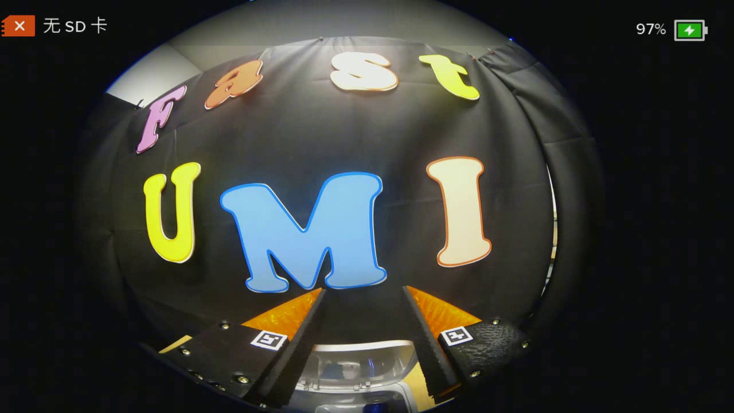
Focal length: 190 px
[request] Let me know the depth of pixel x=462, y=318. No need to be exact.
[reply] 83 mm
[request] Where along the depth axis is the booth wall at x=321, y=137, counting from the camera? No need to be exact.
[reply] 354 mm
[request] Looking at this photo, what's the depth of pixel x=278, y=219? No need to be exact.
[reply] 339 mm
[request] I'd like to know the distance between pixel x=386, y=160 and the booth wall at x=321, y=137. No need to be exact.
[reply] 150 mm
